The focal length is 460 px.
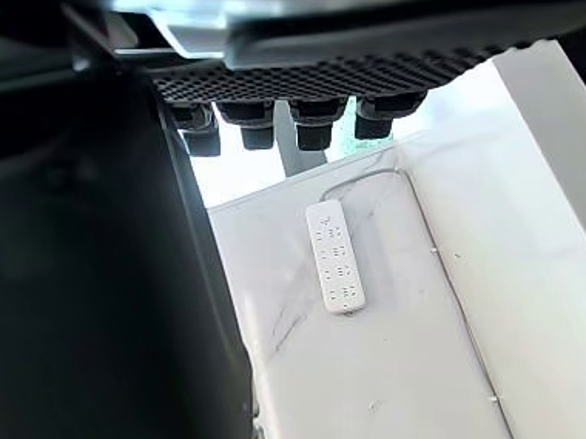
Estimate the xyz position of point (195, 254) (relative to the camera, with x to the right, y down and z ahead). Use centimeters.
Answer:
(-1.3, 0.5, 6.1)

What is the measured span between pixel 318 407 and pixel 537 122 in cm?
60.8

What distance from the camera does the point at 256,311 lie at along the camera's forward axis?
0.830 metres

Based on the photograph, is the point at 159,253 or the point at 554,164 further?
the point at 554,164

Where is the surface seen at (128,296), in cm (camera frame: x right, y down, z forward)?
(-1.8, 0.8, 5.0)

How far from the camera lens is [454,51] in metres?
0.063

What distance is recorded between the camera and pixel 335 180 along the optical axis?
0.890 m

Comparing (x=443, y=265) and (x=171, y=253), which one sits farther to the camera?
(x=443, y=265)

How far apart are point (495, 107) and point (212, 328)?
280 millimetres

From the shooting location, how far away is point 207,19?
0.053 metres

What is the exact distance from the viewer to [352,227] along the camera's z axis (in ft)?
2.771

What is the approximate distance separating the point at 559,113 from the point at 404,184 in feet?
1.922

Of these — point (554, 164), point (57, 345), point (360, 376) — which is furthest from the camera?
point (360, 376)

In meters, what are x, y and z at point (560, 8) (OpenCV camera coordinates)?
(0.030, -0.023, 0.054)

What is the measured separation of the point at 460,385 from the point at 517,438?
120 mm

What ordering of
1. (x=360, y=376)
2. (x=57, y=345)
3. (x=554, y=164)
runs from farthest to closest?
(x=360, y=376)
(x=554, y=164)
(x=57, y=345)

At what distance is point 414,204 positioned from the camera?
0.821 meters

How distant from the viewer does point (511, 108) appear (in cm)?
27.0

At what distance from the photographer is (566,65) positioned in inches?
10.15

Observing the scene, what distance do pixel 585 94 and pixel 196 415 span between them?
268 mm

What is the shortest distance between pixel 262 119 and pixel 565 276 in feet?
0.741

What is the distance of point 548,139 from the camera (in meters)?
0.250

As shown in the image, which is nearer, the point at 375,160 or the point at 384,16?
the point at 384,16
